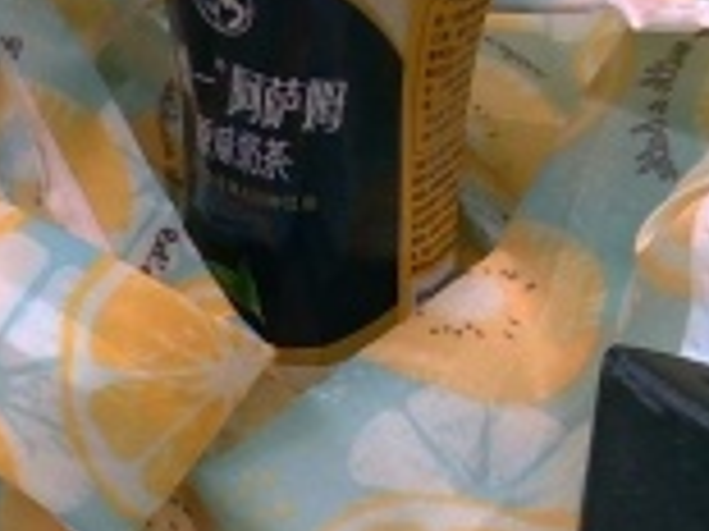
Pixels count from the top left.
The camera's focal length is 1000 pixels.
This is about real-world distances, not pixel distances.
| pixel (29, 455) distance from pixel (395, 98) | 3.2 in |
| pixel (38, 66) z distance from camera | 7.5 in |
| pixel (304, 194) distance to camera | 6.8 in |
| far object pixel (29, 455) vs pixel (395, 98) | pixel (395, 98) |
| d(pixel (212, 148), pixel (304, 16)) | 1.3 in |
